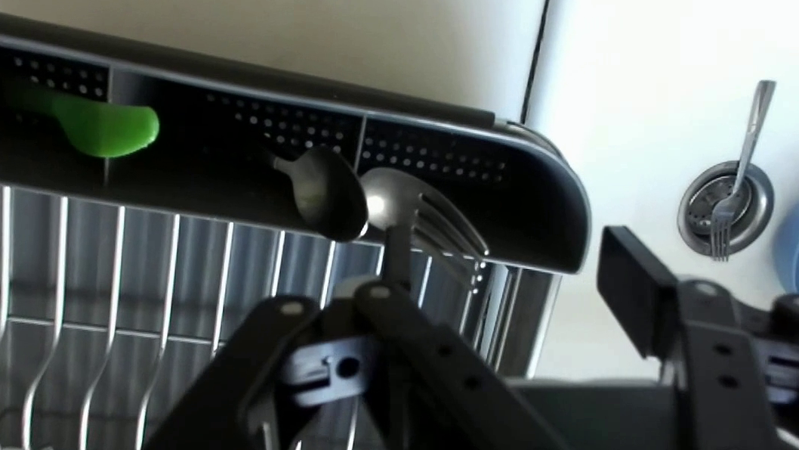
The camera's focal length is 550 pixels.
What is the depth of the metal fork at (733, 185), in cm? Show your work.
Real size ≈ 20.5 cm
Opposite edges: (713, 260), (762, 80)
Apparent size = √((762 - 713)² + (260 - 80)²) = 187 px
Distance from the camera = focal length × real size / apparent size = 550 × 20.5 / 187 = 60.3 cm
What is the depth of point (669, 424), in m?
0.087
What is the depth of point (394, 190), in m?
0.216
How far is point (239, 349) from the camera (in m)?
0.103
